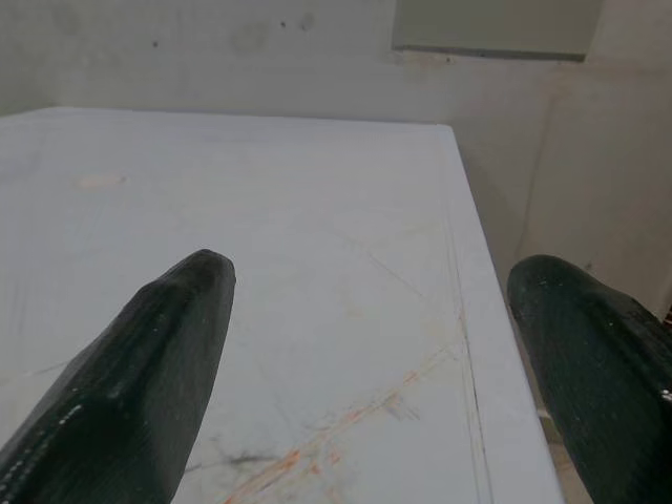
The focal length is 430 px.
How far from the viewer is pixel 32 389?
199 millimetres

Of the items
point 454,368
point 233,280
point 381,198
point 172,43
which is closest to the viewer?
point 233,280

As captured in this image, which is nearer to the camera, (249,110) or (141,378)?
(141,378)

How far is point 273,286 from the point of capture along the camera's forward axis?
285 mm

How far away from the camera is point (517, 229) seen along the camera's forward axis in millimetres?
822

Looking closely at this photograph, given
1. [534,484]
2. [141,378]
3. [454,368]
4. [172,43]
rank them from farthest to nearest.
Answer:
1. [172,43]
2. [454,368]
3. [534,484]
4. [141,378]

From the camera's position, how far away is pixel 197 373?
0.260 ft

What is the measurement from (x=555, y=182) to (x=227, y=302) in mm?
817

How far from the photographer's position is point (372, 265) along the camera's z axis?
313mm

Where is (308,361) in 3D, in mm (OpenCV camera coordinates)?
(-13, 60, 221)

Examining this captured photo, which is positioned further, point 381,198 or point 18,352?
point 381,198

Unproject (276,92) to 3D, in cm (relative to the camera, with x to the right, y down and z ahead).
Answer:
(-10.9, -29.5, 81.9)

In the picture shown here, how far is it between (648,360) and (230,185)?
1.415ft

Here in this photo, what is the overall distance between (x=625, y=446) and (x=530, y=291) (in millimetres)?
35

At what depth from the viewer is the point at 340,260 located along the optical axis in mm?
319

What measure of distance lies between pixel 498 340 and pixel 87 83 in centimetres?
93.9

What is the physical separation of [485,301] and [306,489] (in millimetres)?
168

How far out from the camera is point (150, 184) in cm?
45.1

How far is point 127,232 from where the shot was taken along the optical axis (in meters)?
0.348

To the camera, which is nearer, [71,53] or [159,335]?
[159,335]

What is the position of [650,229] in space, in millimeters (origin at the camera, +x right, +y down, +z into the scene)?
(604, -32, 806)

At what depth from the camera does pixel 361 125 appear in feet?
2.539

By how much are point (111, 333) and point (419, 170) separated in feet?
1.606
